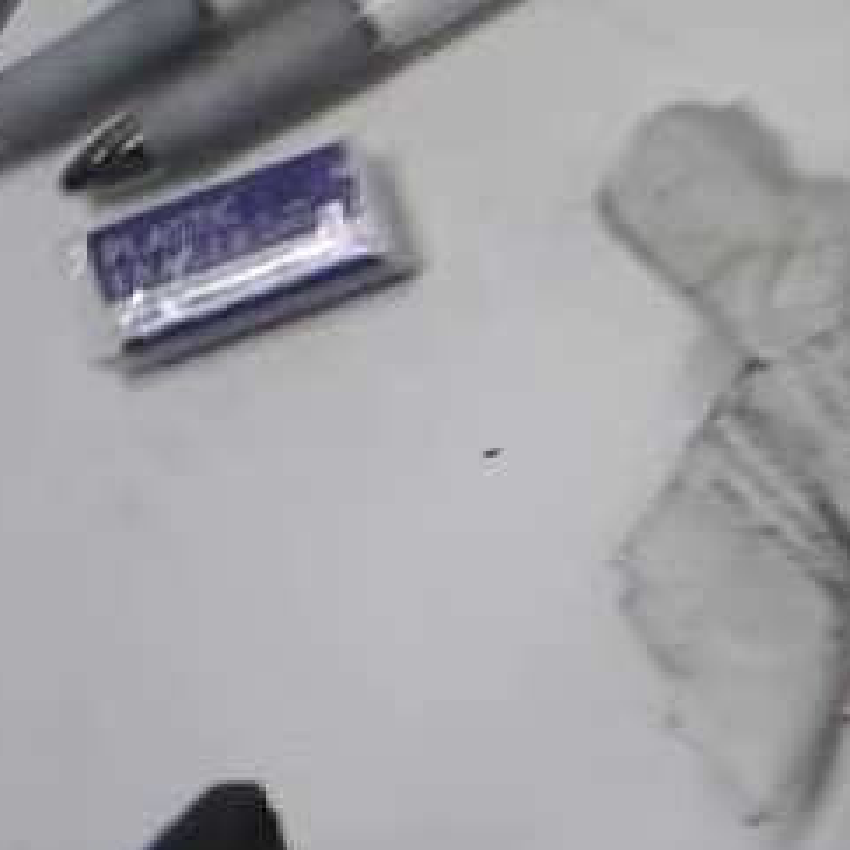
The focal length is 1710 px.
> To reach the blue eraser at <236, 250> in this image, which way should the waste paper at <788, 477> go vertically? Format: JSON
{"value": "up"}
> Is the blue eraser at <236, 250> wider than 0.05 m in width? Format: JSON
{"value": false}
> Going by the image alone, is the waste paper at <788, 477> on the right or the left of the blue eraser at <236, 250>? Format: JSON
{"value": "right"}
